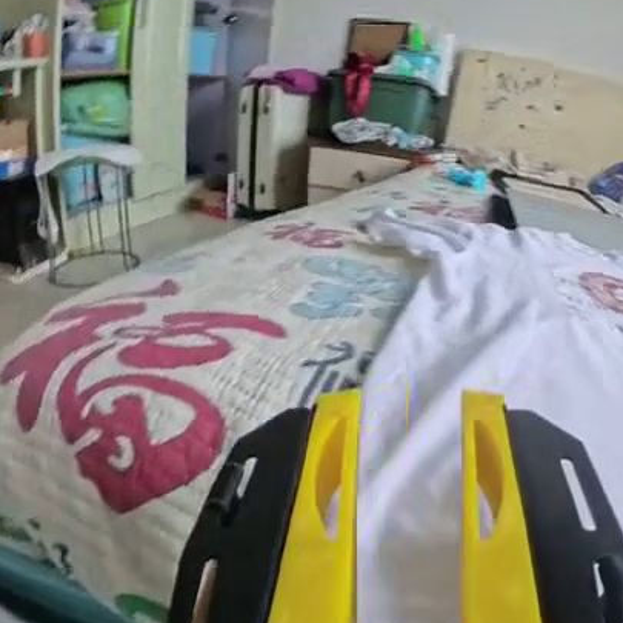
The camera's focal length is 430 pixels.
How far does the white short sleeve shirt at (622, 433) lie from the point of view of this shot? Say it as you would aloud.

Thirty-two centimetres.

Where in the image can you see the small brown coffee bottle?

Can't see any small brown coffee bottle.

